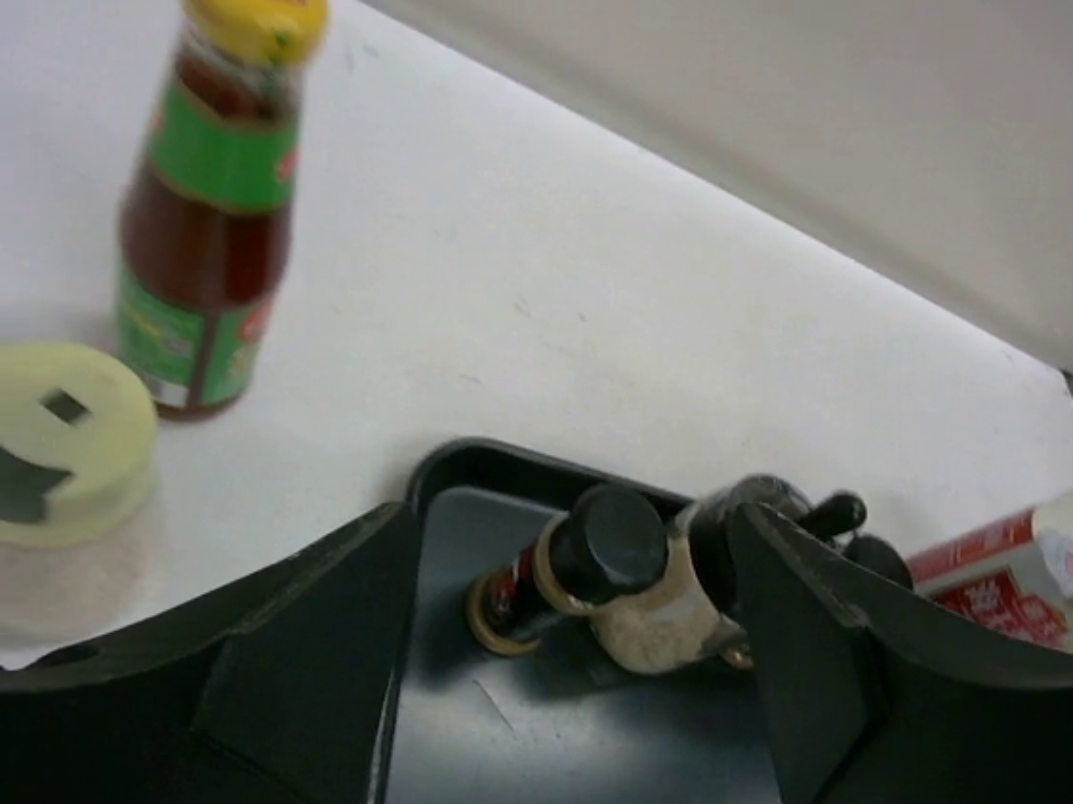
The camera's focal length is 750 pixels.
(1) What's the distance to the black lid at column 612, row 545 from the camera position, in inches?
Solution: 10.4 inches
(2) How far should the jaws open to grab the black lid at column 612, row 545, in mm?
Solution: 45 millimeters
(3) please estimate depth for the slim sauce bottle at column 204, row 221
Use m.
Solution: 0.219 meters
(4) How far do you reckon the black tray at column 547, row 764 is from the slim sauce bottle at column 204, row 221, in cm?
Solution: 25.0 centimeters
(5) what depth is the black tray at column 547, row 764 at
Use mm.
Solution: 323 millimeters
